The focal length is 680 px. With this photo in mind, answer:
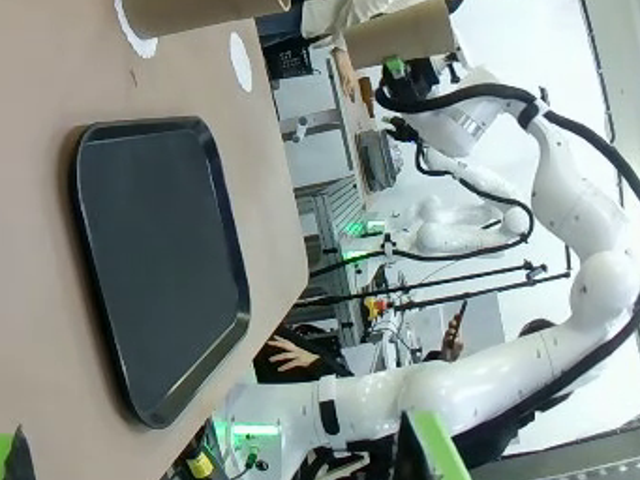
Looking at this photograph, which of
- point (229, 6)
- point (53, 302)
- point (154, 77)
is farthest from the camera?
point (154, 77)

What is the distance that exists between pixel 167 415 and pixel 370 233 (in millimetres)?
2380

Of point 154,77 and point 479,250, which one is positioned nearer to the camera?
point 154,77

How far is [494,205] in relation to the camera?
272.5 cm

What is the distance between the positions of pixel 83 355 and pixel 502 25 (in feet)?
10.84

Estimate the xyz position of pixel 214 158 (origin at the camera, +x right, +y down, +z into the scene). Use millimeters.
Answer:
(-125, -98, 804)

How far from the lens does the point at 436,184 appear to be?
2913 millimetres

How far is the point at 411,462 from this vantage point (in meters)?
0.12

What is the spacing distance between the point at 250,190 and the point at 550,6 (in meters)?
2.93

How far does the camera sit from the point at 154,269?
0.61 m

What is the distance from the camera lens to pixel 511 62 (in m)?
3.38

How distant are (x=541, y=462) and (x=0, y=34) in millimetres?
4398

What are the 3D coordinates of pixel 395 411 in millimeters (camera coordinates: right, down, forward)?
(124, 274, 1064)

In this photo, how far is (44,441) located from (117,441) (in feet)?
0.32

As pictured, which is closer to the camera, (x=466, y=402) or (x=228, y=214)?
(x=228, y=214)

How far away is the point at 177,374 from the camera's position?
0.62 m

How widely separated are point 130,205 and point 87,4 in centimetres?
18.9

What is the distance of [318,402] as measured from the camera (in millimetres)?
1080

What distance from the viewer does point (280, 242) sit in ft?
3.54

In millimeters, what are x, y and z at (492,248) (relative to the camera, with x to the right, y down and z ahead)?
(641, 35, 2470)

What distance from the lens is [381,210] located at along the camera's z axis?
2.94m

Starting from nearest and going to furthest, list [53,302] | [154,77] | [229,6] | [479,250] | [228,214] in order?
[53,302] → [229,6] → [154,77] → [228,214] → [479,250]

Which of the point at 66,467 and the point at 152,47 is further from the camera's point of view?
the point at 152,47
